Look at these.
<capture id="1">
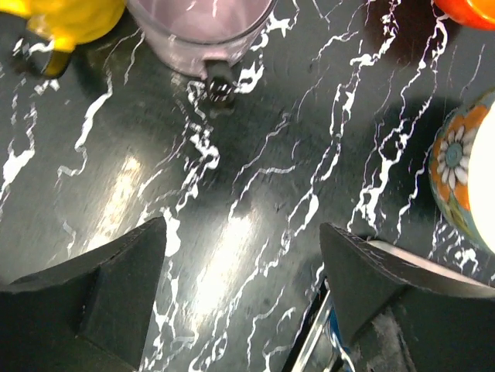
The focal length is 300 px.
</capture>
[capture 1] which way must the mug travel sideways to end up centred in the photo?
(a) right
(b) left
b
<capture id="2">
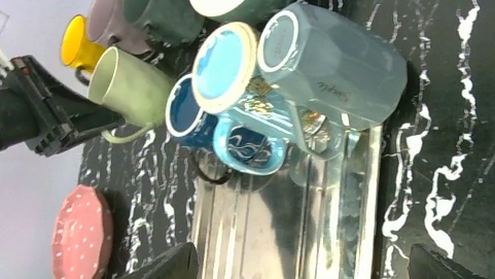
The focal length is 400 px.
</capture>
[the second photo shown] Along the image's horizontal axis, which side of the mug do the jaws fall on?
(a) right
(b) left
b
